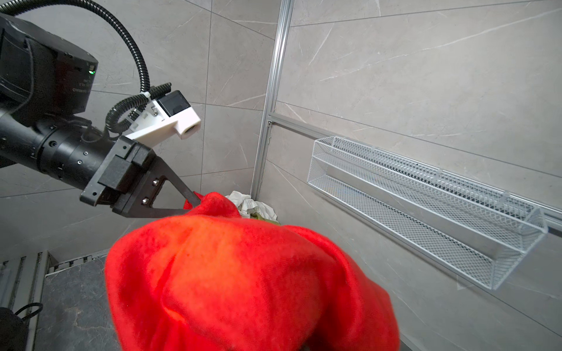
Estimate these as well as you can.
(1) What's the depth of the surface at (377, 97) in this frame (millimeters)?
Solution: 543 mm.
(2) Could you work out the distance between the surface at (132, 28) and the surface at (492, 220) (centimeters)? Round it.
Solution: 90 cm.
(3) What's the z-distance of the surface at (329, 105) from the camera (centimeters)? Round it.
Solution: 66 cm.
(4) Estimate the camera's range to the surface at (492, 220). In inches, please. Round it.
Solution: 15 in.
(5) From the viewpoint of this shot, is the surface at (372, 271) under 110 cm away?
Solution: Yes.
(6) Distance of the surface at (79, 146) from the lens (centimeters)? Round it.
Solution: 19 cm.
